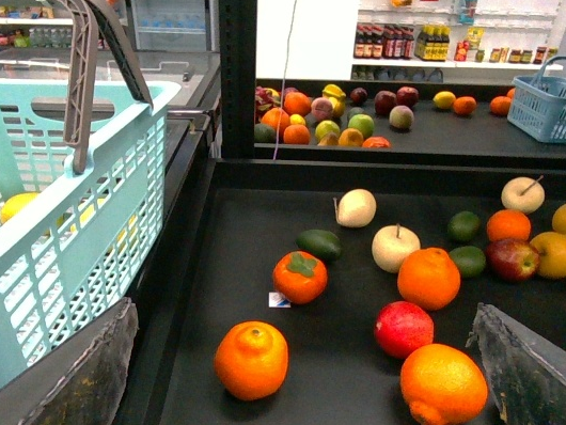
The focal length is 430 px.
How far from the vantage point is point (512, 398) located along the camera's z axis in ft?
0.288

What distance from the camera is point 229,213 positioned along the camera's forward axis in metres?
0.938

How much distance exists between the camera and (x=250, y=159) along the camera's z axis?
1.029 m

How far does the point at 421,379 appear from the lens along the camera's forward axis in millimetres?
496

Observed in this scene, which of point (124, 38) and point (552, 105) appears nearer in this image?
point (124, 38)

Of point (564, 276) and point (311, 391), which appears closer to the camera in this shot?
point (311, 391)

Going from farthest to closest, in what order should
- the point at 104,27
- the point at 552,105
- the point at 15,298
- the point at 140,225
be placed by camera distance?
the point at 552,105, the point at 140,225, the point at 104,27, the point at 15,298

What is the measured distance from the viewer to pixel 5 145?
541 mm

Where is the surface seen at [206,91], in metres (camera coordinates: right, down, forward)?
(-0.228, -0.360, 1.268)

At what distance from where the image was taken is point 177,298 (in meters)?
0.604

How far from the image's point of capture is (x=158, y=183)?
51.3 centimetres

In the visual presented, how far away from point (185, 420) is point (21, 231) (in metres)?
0.369

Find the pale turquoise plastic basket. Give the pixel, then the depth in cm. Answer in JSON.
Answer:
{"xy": [44, 264], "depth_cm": 27.7}

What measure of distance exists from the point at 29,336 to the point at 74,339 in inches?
8.97

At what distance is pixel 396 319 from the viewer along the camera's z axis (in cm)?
58.7

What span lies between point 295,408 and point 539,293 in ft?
1.613

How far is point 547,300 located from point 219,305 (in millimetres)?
553

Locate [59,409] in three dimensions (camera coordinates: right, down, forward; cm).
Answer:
(-3.7, 3.3, 6.7)
